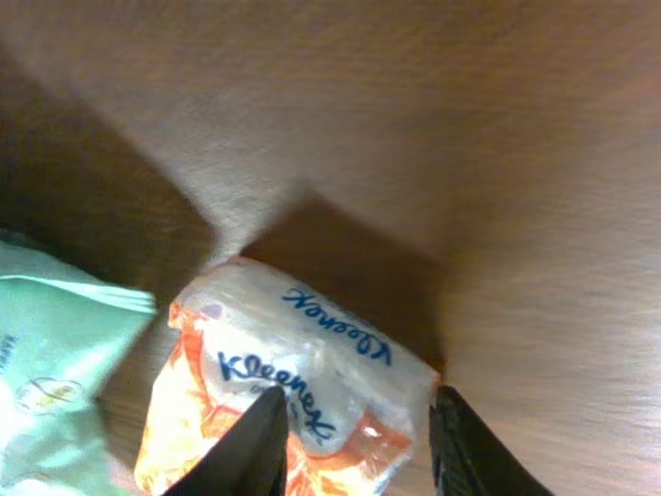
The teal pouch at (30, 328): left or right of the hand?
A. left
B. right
A. left
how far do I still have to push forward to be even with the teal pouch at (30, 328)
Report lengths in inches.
0.3 in
